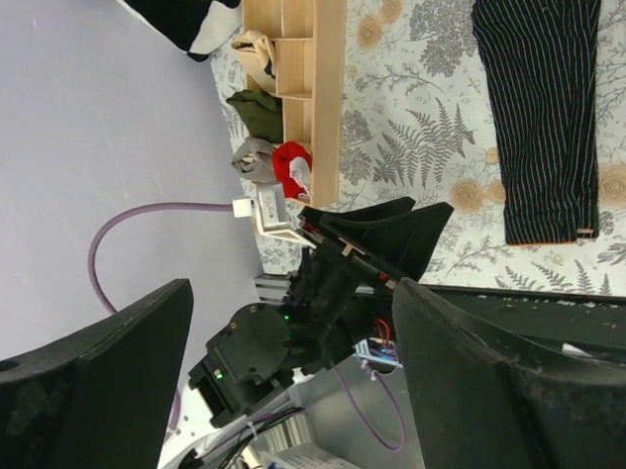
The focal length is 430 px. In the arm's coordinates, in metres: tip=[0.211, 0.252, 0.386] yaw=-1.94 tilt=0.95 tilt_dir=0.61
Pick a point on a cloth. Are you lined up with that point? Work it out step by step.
Cloth: at (535, 29)
Spot straight below the gripper: (619, 145)
Offset right in the image ≈ -0.082 m
Offset up in the image ≈ 0.096 m
Image right, in the arm's axes = (cos(yaw), sin(yaw)) = (cos(-1.94), sin(-1.94)) = (-0.361, -0.933)
Image up, in the arm's axes = (-sin(yaw), cos(yaw)) = (0.933, -0.361)
Move = offset right · image right + offset up · image up = -0.082 · (-0.361, -0.933) + 0.096 · (0.933, -0.361) = (0.119, 0.042) m
Goal = tip + move = (0.211, 0.252) + (0.119, 0.042) = (0.330, 0.294) m
Length of the move = √(0.119² + 0.042²) = 0.126 m
Lined up (within 0.02 m)? 0.126 ≥ 0.02, so no
